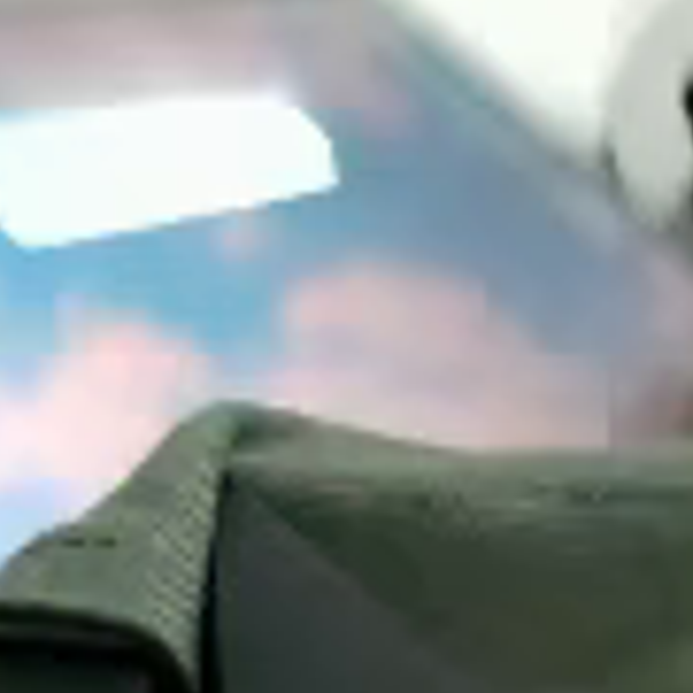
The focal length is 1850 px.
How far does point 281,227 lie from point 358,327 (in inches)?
3.56

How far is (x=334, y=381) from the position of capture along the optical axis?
1050mm

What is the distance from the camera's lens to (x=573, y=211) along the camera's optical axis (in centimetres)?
132.3

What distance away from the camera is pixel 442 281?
1178 mm

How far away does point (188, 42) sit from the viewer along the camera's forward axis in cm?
126.4

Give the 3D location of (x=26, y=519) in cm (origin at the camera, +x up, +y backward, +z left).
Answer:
(-8.1, -86.0, 14.9)

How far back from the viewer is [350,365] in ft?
3.494

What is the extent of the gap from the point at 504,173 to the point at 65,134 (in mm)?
351

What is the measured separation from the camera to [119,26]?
4.065ft

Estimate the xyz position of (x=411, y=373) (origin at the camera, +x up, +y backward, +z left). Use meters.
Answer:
(-0.016, -1.087, -0.038)

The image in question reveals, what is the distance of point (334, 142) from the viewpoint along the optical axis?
1.251 m

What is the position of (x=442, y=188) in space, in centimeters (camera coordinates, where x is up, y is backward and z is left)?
(10.8, -127.0, -6.5)

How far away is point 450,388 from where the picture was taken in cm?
109.2

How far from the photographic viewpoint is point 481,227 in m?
1.251

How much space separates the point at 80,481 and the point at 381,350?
254 mm
